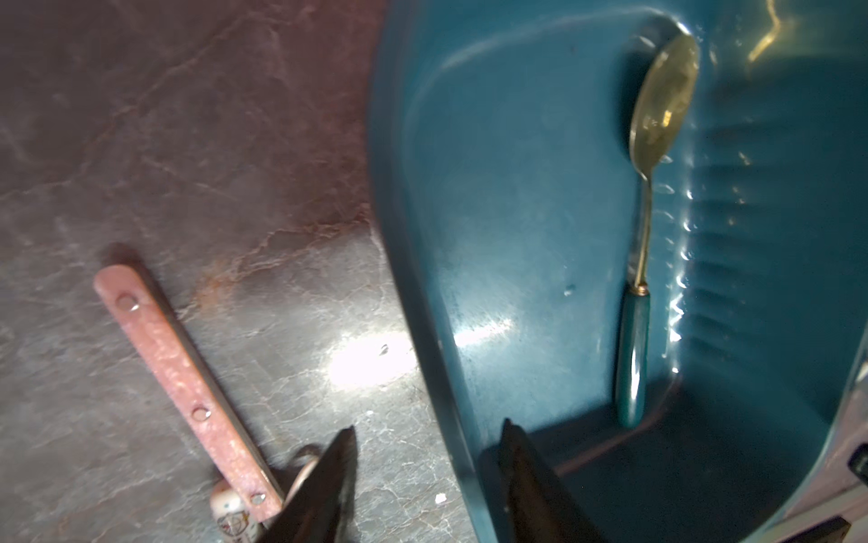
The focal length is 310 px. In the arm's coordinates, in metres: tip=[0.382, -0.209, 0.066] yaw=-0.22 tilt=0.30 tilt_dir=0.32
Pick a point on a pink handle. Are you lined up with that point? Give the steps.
Pink handle: pixel (183, 376)
Where the gripper would land: (402, 350)
Gap right in the image ≈ -0.082 m
Gap up in the image ≈ 0.009 m, after correcting for the viewing angle (in raw pixels, the point is below the landing spot)
Image right, in the arm's axes = (cos(yaw), sin(yaw)) = (cos(-0.22), sin(-0.22)) = (0.976, -0.218)
Image up, in the arm's axes = (-sin(yaw), cos(yaw)) = (0.218, 0.976)
Move = gap right × image right + gap up × image up = -0.082 × (0.976, -0.218) + 0.009 × (0.218, 0.976) = (-0.078, 0.027) m
New position = tip + move = (0.382, -0.209) + (-0.078, 0.027) = (0.304, -0.182) m
Length of the move = √((-0.078)² + 0.027²) = 0.083 m
Lined up (within 0.02 m)? 0.083 ≥ 0.02, so no
